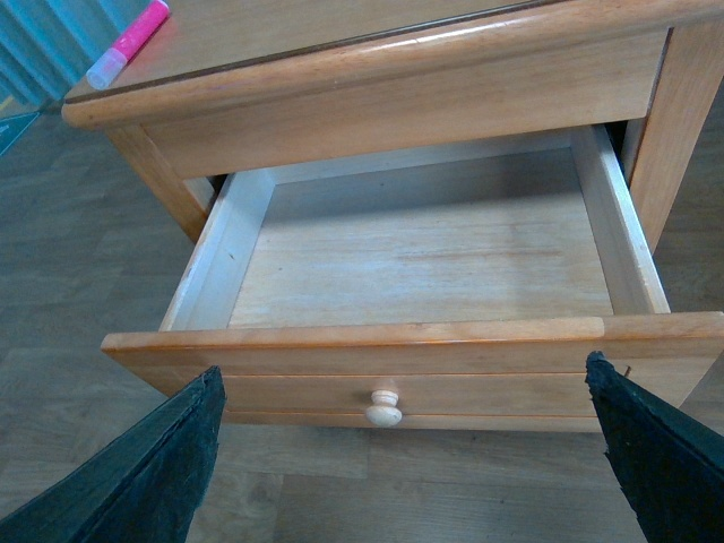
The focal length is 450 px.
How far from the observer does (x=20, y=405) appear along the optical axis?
870 mm

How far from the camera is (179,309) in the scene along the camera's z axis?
36.3 cm

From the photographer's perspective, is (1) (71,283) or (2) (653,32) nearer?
(2) (653,32)

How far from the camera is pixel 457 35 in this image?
10.65 inches

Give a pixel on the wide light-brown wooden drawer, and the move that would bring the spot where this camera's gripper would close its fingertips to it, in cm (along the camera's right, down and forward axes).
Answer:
(453,356), offset (4.4, 2.3, 16.0)

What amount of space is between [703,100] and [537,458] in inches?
17.59

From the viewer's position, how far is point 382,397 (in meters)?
0.302

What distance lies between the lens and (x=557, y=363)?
0.827 ft

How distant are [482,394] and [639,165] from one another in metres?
0.214

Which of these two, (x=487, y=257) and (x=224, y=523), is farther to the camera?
(x=224, y=523)

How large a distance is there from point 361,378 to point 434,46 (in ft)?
0.702

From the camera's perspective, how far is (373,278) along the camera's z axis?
1.400ft

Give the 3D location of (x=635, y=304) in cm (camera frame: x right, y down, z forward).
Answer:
(18.1, 1.8, 29.7)

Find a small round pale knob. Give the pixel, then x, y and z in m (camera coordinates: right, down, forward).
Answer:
(385,407), at (0.015, 0.086, 0.296)

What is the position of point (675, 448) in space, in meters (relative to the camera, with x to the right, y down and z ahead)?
(0.052, 0.028, 0.073)

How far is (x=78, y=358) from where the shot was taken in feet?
2.973

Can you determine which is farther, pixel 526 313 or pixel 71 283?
pixel 71 283

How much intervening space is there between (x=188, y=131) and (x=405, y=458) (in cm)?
48.9

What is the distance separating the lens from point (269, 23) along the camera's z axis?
34.2 centimetres
